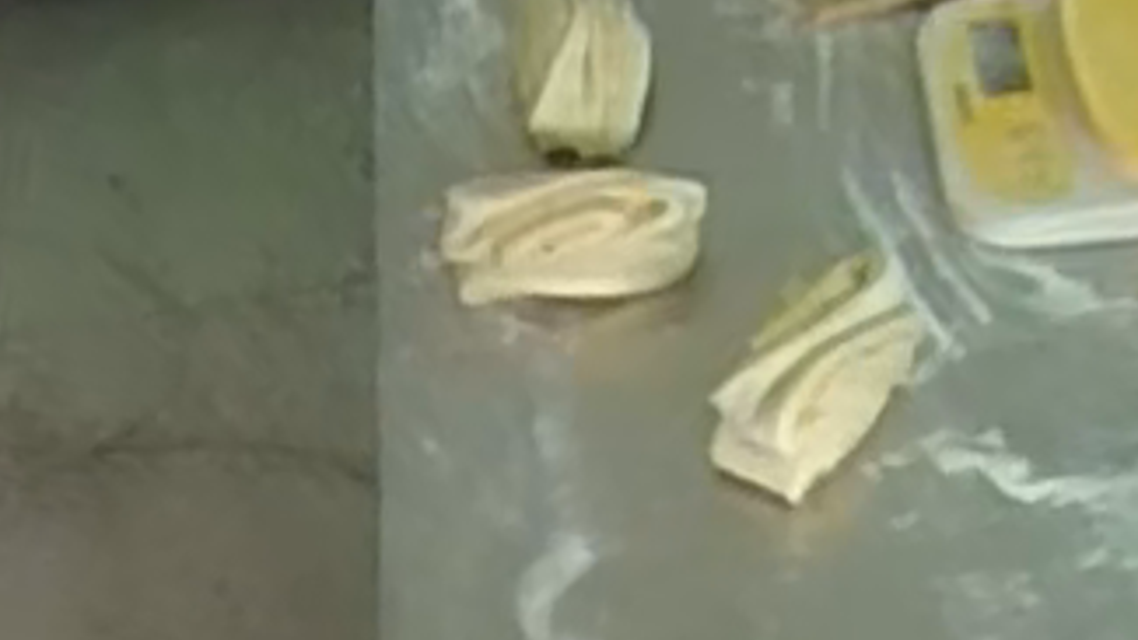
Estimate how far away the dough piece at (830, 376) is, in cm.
77.0
